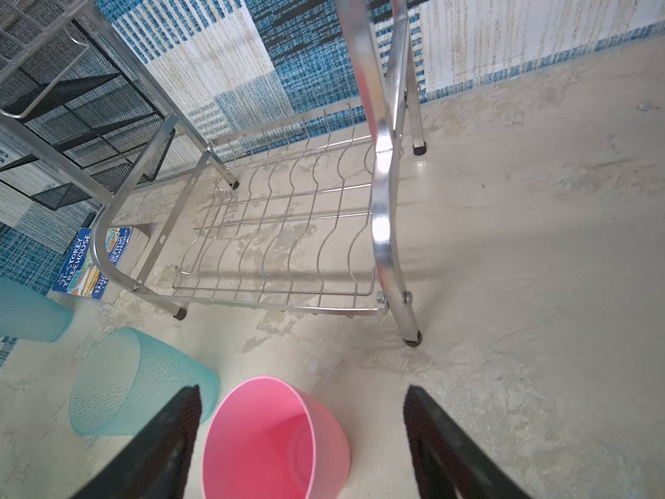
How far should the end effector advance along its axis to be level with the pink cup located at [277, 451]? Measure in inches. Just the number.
3.2
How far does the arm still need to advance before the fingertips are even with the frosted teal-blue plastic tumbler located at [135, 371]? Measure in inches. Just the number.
3.8
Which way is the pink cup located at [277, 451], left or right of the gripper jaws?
left
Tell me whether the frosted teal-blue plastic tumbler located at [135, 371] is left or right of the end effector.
left
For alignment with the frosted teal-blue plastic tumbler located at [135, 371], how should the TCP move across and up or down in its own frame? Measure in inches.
left: 5.1, down: 3.8
